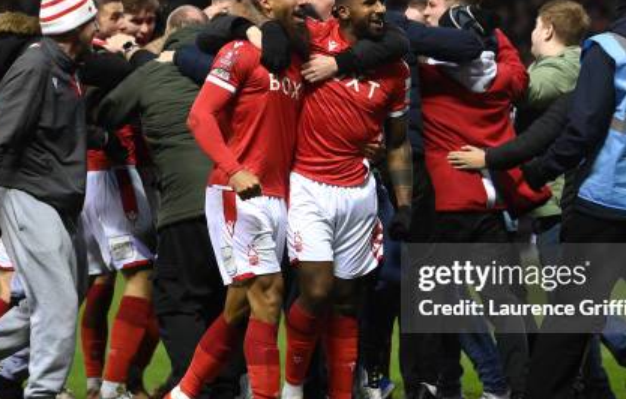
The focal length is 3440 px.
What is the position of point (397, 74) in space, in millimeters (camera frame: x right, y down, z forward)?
(408, -609, 16716)

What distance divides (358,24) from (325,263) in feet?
4.05

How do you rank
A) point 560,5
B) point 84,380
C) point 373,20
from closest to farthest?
point 373,20 < point 560,5 < point 84,380

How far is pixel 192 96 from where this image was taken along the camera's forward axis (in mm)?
18812

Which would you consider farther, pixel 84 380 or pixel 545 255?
pixel 84 380

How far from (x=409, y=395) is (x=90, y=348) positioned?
8.91ft

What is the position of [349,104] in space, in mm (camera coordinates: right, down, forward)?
(173, -457, 16499)

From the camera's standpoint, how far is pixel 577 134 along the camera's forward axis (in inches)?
653

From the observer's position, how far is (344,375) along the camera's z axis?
1675 cm

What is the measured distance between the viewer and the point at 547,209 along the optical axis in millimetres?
19592

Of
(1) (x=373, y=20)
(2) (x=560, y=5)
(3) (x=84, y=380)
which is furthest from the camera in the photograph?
(3) (x=84, y=380)

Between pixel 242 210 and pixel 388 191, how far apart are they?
2.94m

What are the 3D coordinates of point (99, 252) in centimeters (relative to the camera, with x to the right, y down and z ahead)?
(-123, 31, 1989)

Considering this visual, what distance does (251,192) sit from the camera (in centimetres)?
1555

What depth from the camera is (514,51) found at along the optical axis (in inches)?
746

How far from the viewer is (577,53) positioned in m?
19.7

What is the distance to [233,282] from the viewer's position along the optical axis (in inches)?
649

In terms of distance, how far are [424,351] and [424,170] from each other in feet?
3.25

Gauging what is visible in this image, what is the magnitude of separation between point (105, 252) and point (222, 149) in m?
4.17

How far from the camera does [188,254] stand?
60.3 ft

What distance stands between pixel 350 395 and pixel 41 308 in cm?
163

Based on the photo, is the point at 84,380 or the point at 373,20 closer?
the point at 373,20

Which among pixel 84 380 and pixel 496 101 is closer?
pixel 496 101
